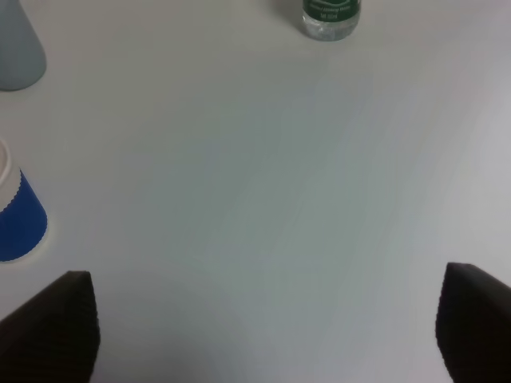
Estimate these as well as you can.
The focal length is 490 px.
the bottle at pixel (330, 20) lateral side vs the fingertips: Right
the bottle at pixel (330, 20) along-axis offset from fingertips: 42.2 cm
up/down move to align with the bottle at pixel (330, 20) (tool frame): 4.2 cm up
